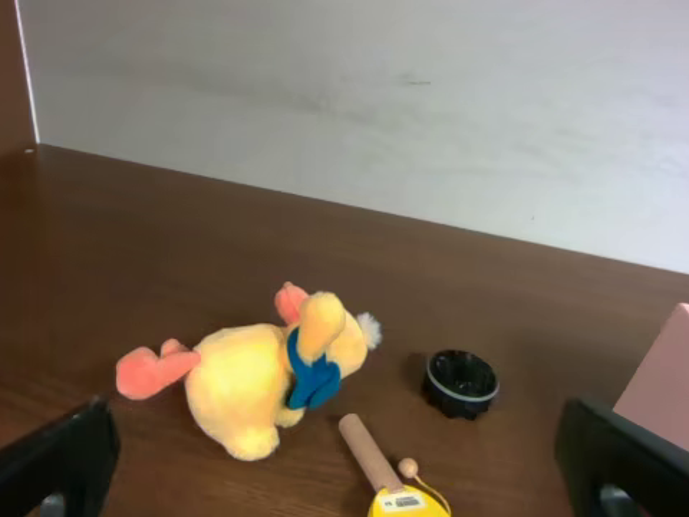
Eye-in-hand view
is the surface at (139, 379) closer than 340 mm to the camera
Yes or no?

yes

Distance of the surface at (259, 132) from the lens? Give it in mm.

610 mm

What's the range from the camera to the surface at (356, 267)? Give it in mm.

493 mm

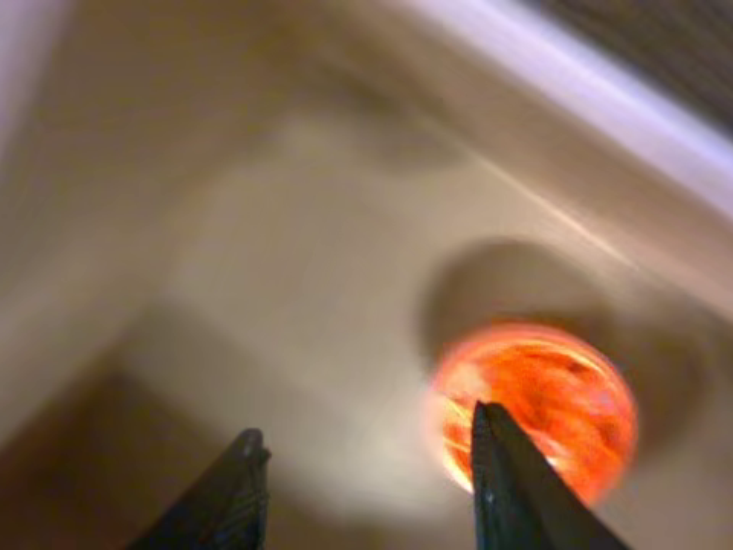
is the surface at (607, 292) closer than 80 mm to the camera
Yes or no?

no

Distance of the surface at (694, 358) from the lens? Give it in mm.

151 mm

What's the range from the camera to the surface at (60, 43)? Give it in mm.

164 mm

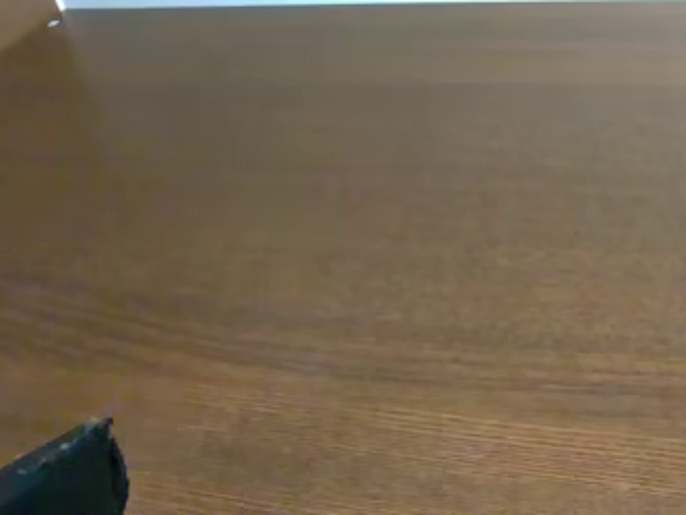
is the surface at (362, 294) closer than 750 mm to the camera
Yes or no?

yes

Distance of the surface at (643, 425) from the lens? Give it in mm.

254 mm

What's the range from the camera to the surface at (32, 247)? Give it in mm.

420 mm

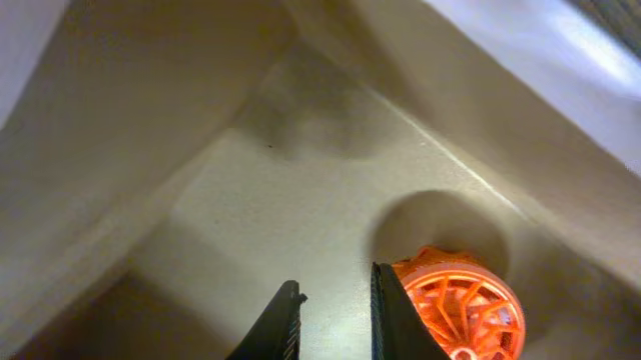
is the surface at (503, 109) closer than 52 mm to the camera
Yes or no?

no

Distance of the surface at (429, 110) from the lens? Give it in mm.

131 mm

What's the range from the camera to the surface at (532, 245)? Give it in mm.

135 mm

